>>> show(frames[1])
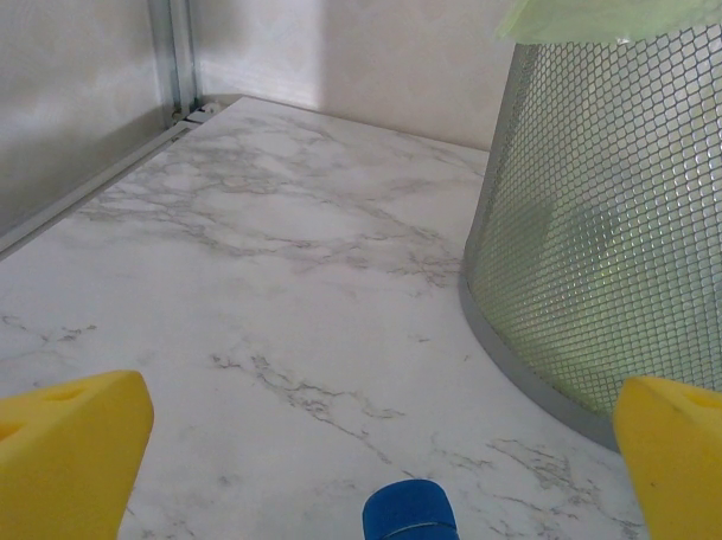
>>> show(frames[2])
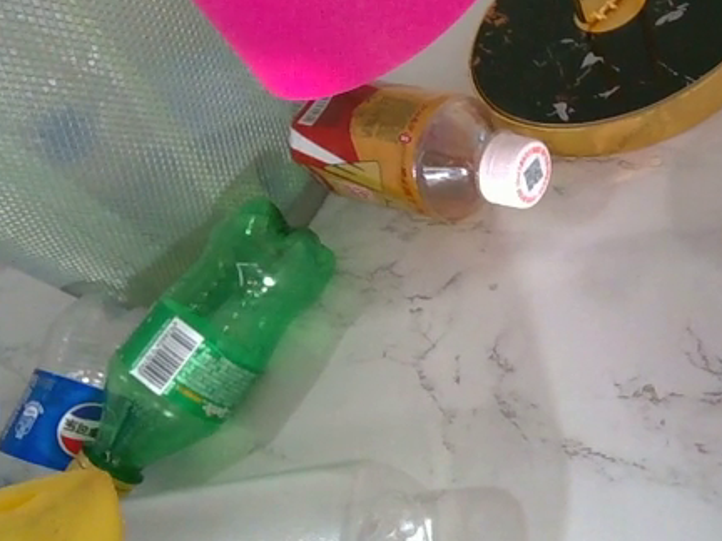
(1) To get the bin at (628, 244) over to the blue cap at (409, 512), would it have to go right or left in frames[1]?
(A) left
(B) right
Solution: (A) left
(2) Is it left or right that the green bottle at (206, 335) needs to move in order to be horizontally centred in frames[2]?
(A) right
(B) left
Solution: (A) right
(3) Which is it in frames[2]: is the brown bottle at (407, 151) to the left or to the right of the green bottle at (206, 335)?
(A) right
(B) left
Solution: (A) right
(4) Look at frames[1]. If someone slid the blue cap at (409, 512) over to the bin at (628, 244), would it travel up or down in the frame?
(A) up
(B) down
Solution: (A) up
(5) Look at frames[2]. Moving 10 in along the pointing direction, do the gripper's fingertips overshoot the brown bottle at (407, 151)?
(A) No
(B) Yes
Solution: (B) Yes
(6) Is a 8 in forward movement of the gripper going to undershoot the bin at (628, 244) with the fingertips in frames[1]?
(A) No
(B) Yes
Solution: (A) No
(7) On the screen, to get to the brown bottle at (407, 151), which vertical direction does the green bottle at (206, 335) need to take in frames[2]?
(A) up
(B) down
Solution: (A) up
